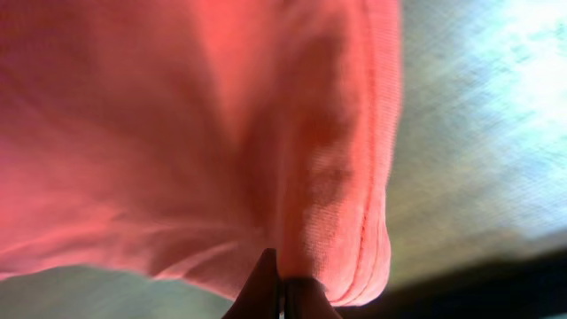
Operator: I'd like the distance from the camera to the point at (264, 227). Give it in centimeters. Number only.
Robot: 16.2
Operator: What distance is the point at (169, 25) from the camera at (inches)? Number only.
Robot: 4.3
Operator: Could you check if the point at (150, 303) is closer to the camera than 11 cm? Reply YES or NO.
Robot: NO
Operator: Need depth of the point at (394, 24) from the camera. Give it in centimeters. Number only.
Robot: 9.9
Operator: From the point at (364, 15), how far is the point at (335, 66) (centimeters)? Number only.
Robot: 1.9
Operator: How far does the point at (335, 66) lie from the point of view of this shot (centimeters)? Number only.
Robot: 10.7
